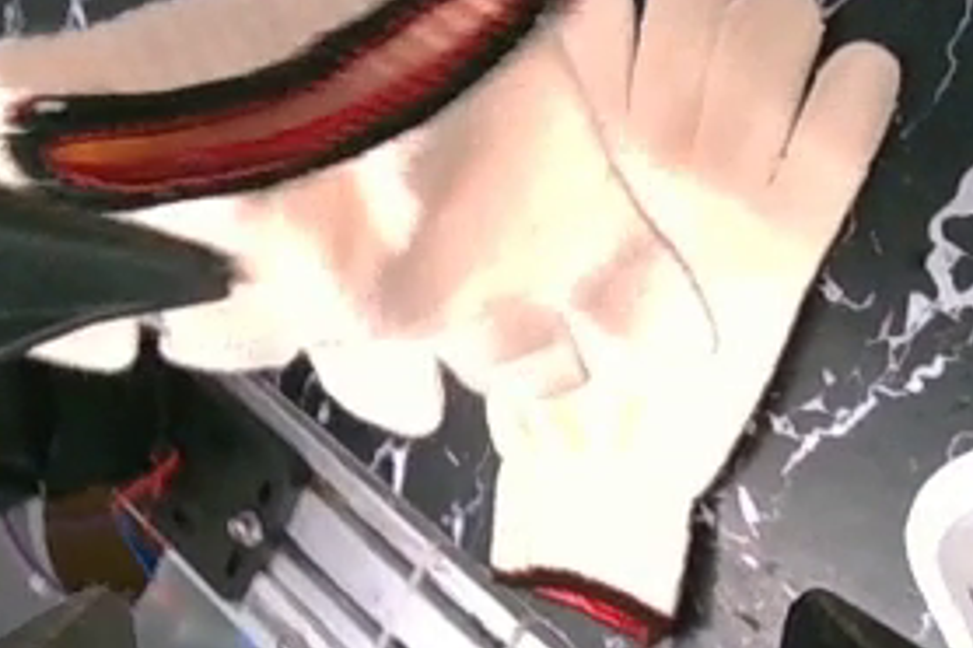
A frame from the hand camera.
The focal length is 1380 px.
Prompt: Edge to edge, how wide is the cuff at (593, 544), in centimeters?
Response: 4.4 cm

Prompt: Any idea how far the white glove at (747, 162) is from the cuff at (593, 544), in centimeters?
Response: 13.1 cm

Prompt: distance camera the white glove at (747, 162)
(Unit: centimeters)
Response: 42.1 cm

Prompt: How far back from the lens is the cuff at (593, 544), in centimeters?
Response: 45.1 cm

